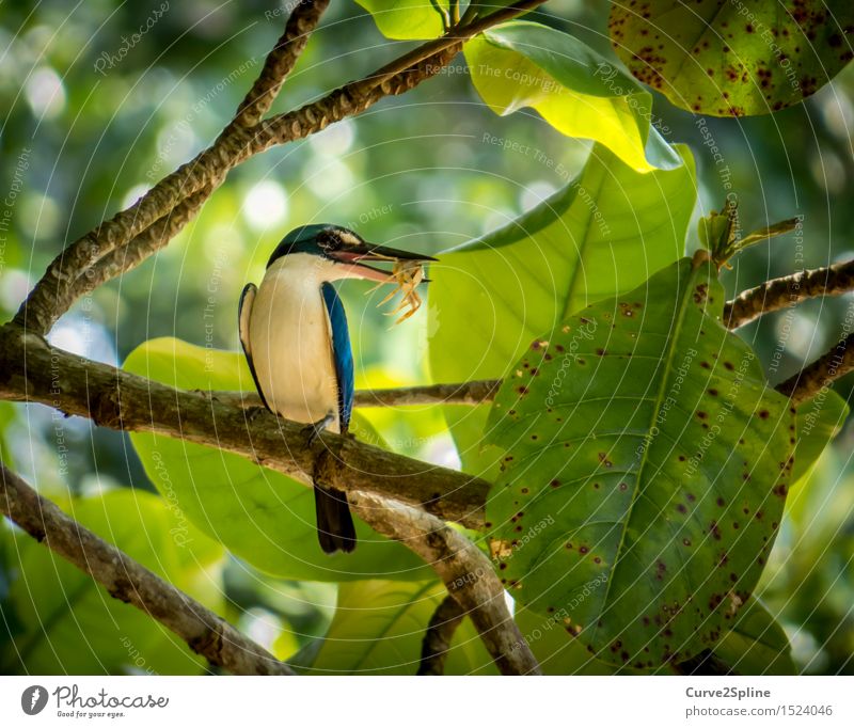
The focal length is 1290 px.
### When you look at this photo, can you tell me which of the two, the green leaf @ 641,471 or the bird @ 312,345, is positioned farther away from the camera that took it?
bird

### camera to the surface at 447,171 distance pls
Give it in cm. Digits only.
82.9

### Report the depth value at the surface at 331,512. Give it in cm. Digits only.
81.2

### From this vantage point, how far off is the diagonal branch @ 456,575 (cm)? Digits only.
78.1

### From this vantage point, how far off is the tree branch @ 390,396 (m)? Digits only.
0.858

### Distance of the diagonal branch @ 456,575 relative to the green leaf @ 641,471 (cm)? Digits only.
13.6

